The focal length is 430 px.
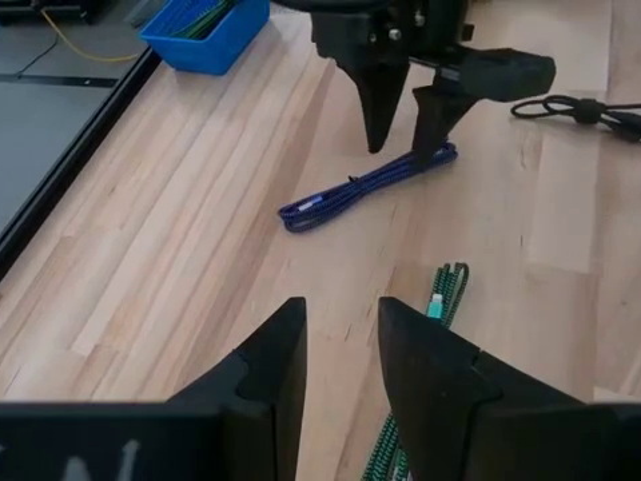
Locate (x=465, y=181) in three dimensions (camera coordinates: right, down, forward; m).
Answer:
(0.123, -0.051, 0.374)

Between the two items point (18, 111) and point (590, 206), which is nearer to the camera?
point (590, 206)

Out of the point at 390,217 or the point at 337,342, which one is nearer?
the point at 337,342

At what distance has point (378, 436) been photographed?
28.1 cm

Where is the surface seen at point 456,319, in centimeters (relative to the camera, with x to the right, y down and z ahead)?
(9.7, 5.7, 31.3)

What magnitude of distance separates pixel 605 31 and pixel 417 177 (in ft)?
0.823

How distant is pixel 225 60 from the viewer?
1.724ft

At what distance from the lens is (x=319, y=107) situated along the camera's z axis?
465 millimetres

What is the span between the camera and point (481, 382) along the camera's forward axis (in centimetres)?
6.5

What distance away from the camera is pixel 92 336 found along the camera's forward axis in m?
0.371

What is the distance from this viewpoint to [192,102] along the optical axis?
52.0cm

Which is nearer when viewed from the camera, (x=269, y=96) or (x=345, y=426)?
(x=345, y=426)

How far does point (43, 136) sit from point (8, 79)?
767 mm

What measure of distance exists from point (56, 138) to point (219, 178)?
2.032 m

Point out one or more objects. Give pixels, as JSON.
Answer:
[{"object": "blue cable", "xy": [369, 187]}, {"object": "green braided cable", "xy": [442, 294]}]

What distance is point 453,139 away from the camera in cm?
40.1

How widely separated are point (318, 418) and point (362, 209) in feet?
0.581

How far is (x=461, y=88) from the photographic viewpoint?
10.61 inches
